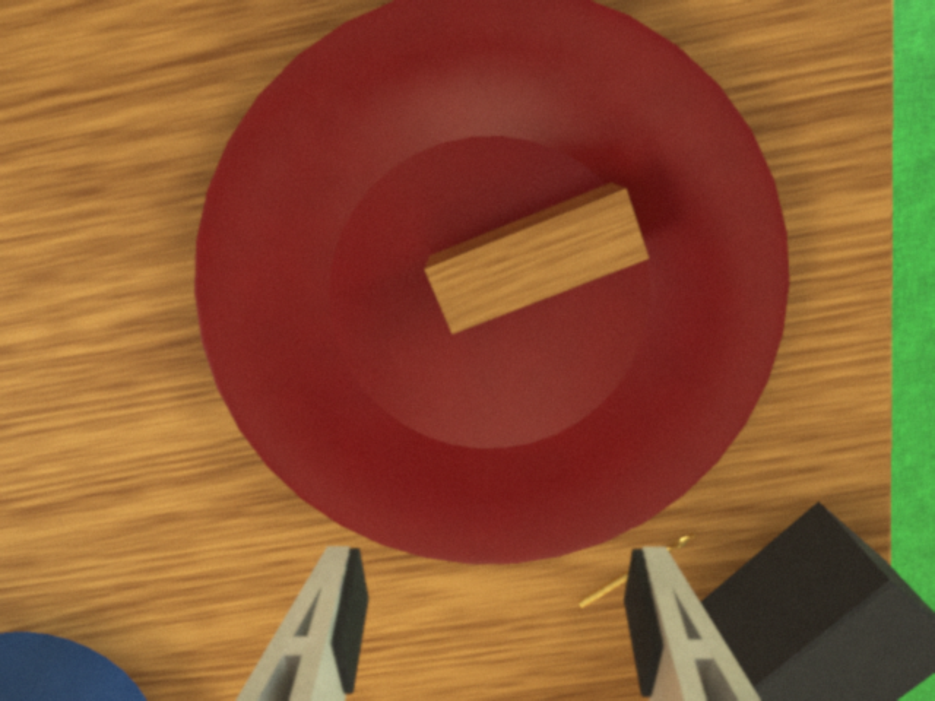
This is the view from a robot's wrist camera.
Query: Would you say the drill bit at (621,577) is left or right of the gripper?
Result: Right
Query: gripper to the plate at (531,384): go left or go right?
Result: Right
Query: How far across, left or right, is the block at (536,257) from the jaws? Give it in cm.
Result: Right: 1.6 cm
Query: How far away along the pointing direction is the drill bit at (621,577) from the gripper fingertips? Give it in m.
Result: 0.119 m
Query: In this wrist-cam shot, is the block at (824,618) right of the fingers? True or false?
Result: True
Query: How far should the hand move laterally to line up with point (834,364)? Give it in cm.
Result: Right: 14.2 cm
